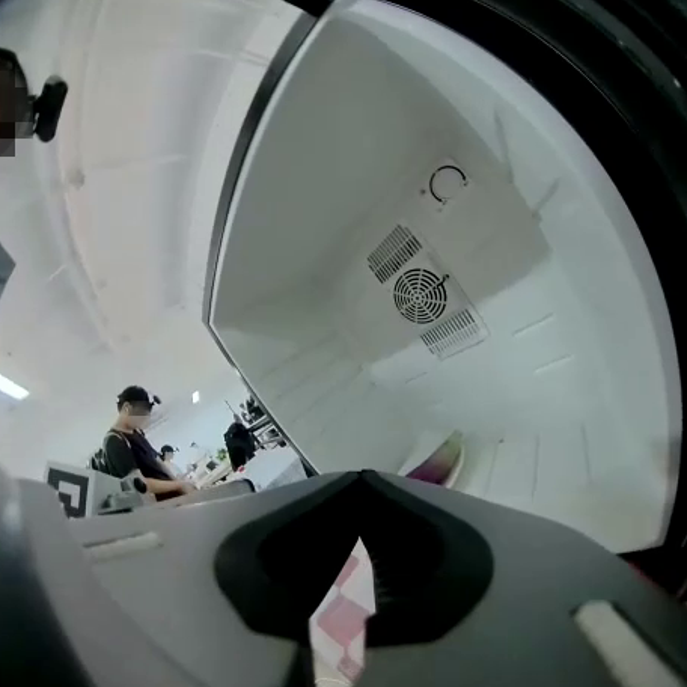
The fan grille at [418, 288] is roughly 8.1 cm across.
